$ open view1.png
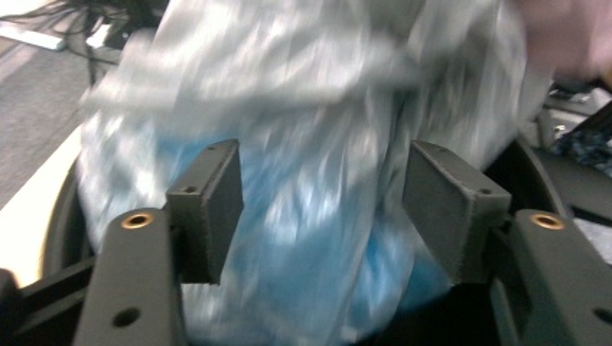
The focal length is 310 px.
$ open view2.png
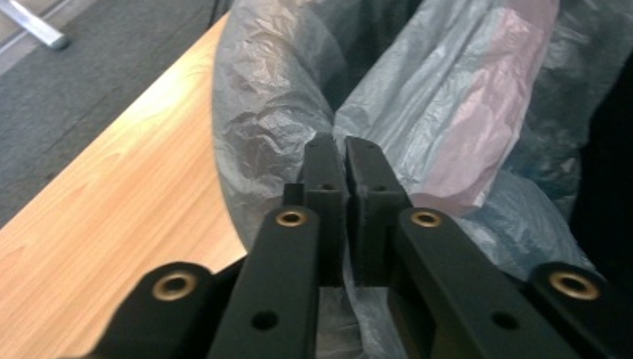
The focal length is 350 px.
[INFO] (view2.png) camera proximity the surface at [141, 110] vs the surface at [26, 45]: the surface at [141, 110]
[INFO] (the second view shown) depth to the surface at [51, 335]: 36 centimeters
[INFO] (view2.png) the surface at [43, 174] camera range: 112 centimeters
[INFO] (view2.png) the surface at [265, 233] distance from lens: 7 centimeters
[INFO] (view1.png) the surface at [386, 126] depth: 14 centimeters
